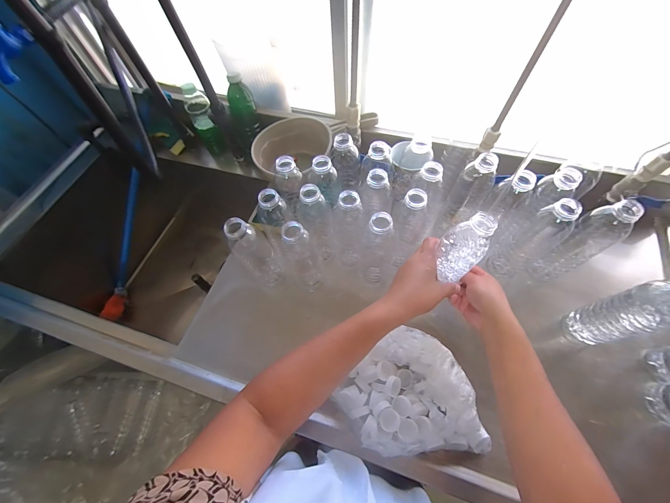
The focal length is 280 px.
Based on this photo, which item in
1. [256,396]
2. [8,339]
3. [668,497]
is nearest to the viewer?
[256,396]

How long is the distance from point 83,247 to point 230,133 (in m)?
0.509

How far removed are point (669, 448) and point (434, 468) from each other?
1.157 feet

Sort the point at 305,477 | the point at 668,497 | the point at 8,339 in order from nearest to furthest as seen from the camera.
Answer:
the point at 305,477, the point at 668,497, the point at 8,339

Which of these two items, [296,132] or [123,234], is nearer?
[296,132]

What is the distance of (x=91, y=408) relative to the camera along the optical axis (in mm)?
775

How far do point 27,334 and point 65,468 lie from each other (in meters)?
0.363

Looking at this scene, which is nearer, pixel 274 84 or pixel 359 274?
pixel 359 274

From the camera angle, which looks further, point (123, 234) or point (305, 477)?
point (123, 234)

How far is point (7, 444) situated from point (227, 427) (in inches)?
34.38

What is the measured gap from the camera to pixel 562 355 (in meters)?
0.493

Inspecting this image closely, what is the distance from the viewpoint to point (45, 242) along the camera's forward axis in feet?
2.227

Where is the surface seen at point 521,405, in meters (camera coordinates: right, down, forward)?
(0.213, 0.176, 0.323)

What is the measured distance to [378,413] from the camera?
1.447 feet

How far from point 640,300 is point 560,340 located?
0.517 feet

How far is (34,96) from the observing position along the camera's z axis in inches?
29.84

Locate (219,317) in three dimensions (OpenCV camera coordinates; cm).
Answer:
(-22.5, 12.7, 54.7)

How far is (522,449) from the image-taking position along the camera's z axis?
0.308 metres

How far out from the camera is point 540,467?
0.948 feet

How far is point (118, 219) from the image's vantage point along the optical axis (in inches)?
32.11

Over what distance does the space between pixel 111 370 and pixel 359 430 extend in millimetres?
787

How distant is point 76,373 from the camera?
27.35 inches

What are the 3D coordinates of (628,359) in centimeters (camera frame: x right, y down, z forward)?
(50.1, 18.4, 48.2)
